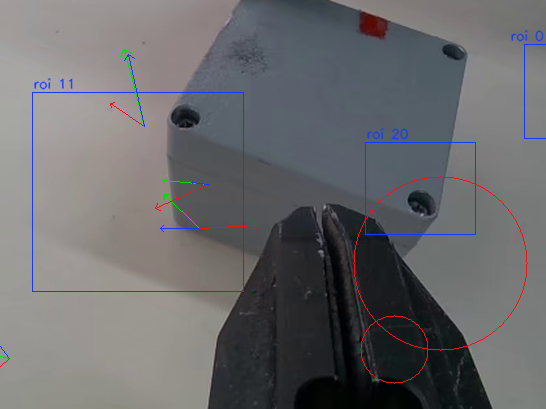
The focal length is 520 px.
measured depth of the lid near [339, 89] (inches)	5.7
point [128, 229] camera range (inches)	6.8
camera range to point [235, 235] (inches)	6.5
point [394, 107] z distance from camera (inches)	5.7
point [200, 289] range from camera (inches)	6.5
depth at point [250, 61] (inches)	5.7
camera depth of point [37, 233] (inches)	6.6
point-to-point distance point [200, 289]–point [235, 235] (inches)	0.8
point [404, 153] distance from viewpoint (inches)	5.4
